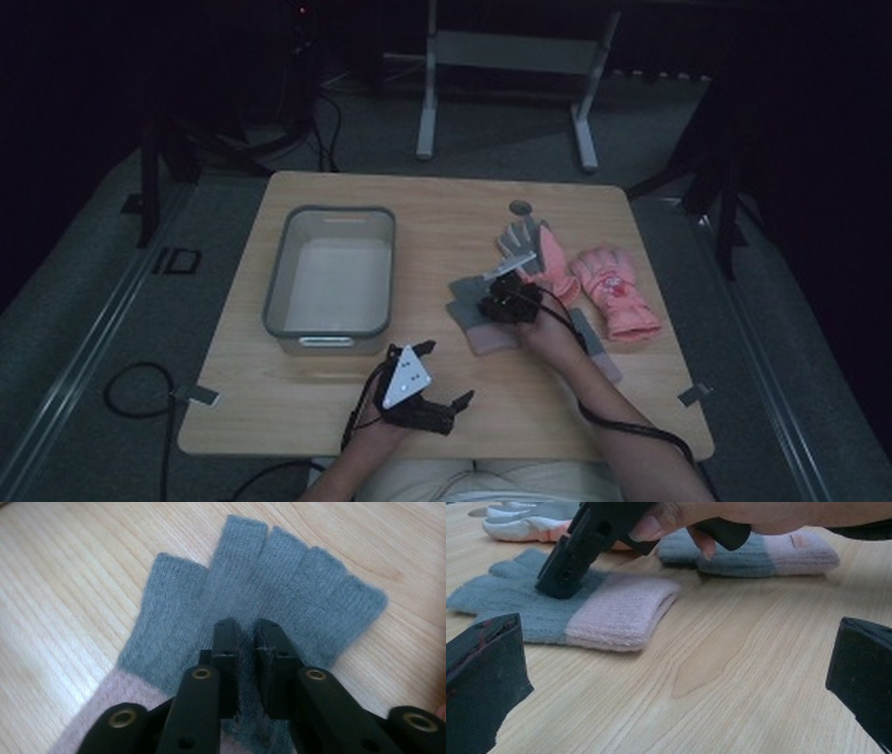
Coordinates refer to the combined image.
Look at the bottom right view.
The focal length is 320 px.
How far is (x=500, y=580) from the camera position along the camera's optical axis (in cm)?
23.8

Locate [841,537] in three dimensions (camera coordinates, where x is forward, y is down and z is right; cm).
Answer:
(36.0, -10.1, 19.3)

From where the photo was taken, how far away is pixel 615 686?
0.565ft

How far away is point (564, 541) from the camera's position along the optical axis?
209mm

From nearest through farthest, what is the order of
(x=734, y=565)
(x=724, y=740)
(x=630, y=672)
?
(x=724, y=740), (x=630, y=672), (x=734, y=565)

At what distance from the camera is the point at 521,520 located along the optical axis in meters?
0.310

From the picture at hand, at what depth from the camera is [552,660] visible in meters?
0.186

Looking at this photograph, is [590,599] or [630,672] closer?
[630,672]

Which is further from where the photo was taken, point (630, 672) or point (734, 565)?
point (734, 565)

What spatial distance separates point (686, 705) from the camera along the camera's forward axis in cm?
16.4

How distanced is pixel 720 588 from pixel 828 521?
0.291 ft

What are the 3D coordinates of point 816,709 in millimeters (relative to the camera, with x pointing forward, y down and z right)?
(166, 41, 74)

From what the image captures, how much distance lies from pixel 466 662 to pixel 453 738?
0.015 metres

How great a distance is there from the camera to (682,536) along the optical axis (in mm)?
317

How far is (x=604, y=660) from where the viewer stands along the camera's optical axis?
0.618ft

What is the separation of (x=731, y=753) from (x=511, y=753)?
0.324 ft

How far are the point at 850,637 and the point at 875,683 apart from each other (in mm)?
13
